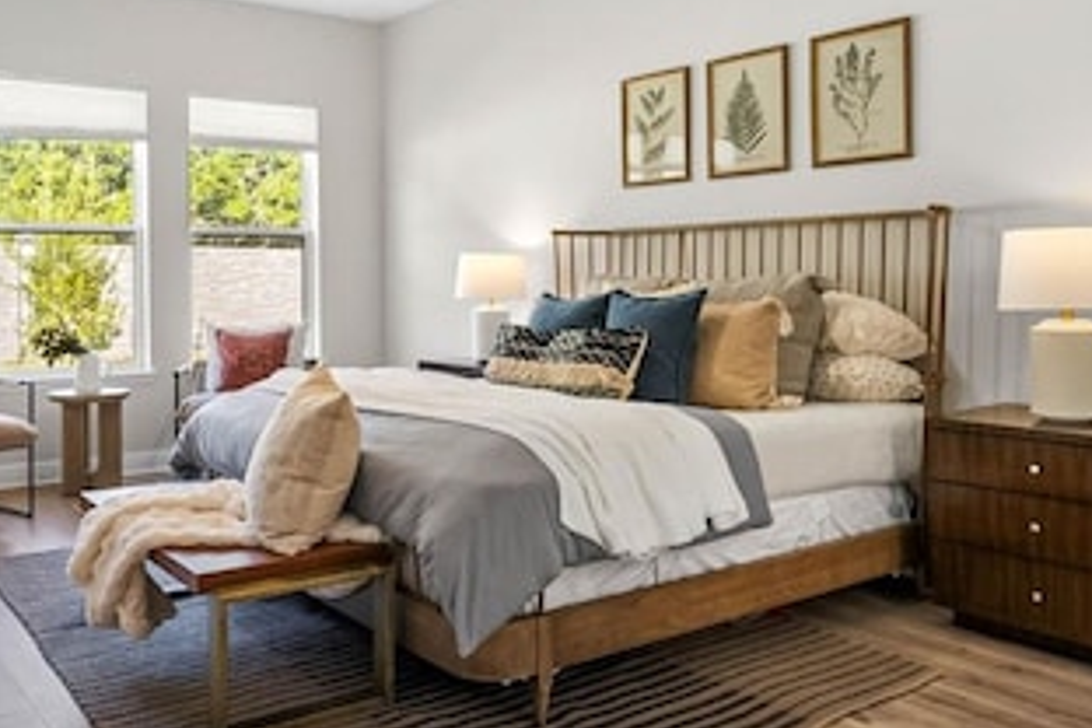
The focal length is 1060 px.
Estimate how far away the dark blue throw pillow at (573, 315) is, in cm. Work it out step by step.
Edges: (528, 313), (606, 313)
Actual size ≈ 31.3 cm
Size in the image = 606 − 528 = 78 px
Distance from the camera = focal length × actual size / size in the image = 1060 × 31.3 / 78 = 425.4 cm
